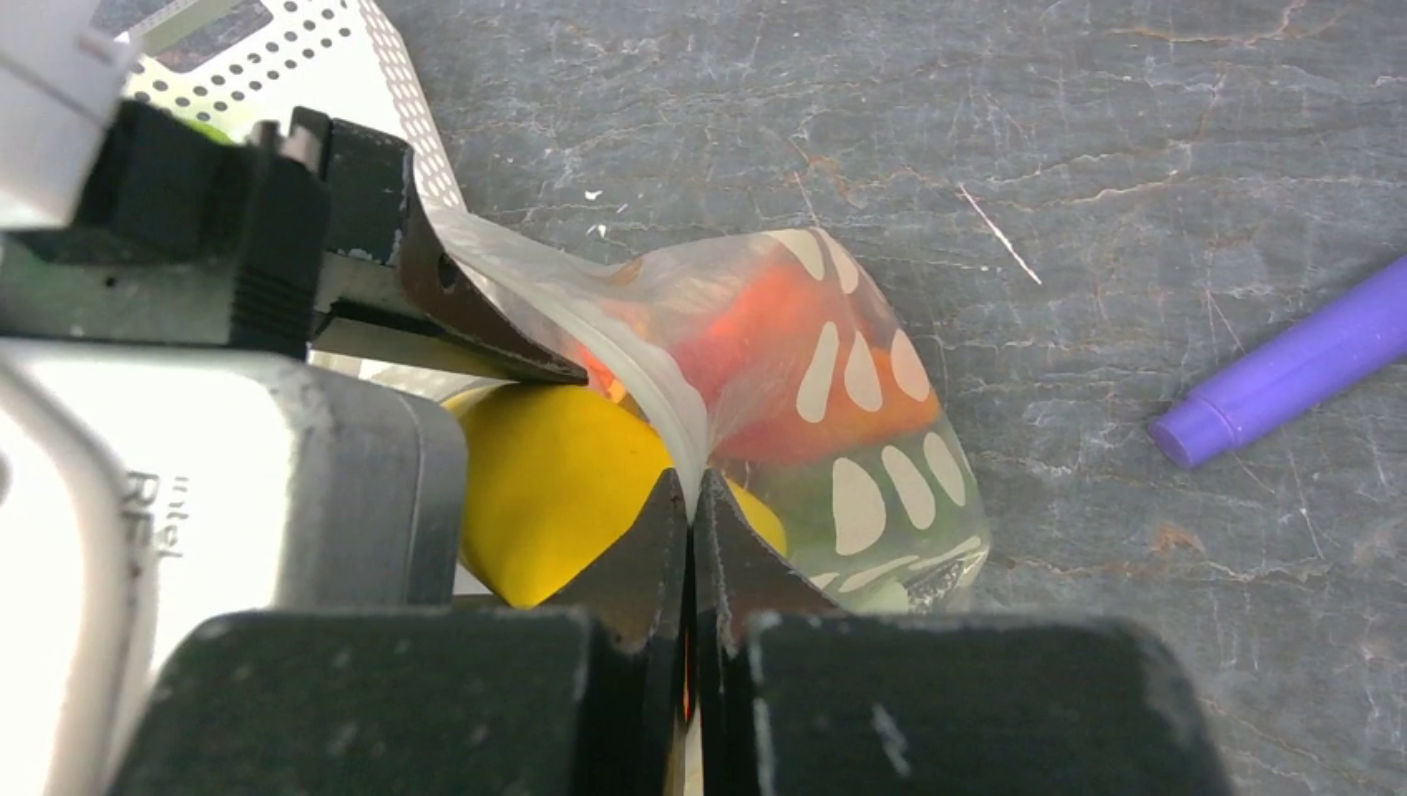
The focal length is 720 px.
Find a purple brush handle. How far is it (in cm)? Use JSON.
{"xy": [1346, 340], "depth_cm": 29.6}
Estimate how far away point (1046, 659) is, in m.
0.033
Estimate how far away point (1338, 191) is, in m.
0.337
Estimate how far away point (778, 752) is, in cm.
3.1
